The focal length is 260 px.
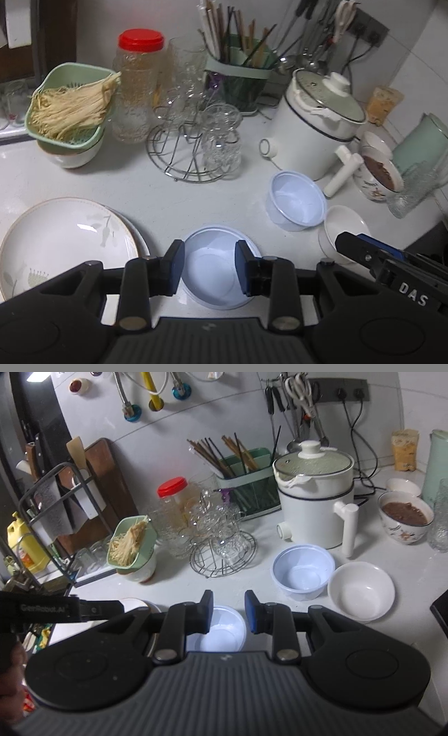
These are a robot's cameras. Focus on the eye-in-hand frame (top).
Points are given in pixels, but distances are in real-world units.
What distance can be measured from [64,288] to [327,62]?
68.9 centimetres

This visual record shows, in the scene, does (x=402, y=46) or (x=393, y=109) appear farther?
(x=393, y=109)

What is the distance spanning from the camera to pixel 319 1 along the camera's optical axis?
0.476 meters

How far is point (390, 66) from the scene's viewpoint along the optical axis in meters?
0.800

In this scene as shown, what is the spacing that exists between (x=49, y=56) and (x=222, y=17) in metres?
0.333

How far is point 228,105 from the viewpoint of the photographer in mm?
393

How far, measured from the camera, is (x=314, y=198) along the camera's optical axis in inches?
18.95

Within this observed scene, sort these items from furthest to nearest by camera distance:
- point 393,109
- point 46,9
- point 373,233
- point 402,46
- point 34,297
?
point 393,109 → point 402,46 → point 373,233 → point 46,9 → point 34,297

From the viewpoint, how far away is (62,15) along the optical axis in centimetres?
32.8

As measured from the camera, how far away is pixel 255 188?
49.3 centimetres

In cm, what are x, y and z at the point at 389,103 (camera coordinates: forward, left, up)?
(86.8, -67.4, 31.6)

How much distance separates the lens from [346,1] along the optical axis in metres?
0.412

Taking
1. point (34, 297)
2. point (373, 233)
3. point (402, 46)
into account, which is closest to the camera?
point (34, 297)

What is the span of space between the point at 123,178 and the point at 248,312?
289 millimetres

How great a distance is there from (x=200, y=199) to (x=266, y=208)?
0.119m

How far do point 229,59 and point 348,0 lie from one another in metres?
0.322

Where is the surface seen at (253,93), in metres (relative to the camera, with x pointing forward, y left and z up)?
(0.598, -0.072, 0.211)

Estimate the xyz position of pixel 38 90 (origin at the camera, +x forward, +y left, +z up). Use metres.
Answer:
(0.319, 0.292, 0.148)

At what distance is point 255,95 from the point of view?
0.610 m

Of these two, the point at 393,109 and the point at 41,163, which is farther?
the point at 393,109

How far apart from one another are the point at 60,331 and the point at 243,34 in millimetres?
571

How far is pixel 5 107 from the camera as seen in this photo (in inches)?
14.45

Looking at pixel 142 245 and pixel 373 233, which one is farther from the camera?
pixel 373 233
